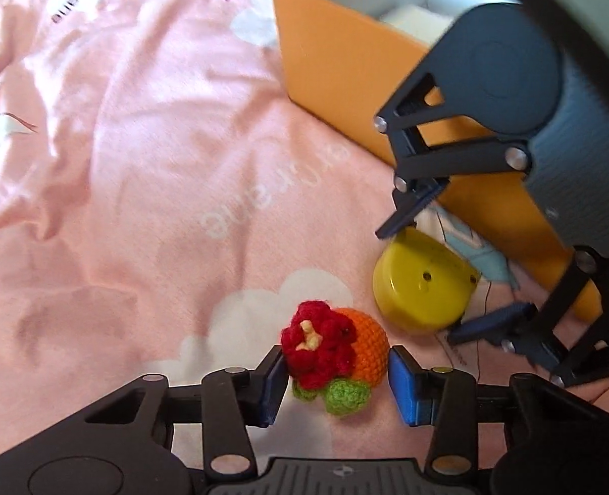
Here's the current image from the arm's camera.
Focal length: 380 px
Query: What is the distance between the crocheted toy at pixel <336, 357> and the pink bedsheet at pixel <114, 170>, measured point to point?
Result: They're about 21.5 cm apart.
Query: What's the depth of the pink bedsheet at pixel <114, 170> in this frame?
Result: It's roughly 25.4 cm from the lens.
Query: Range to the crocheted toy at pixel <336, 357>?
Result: Around 14.6 cm.
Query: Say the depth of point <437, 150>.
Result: Around 13.9 cm.
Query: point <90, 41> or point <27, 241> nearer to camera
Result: Point <27, 241> is nearer.
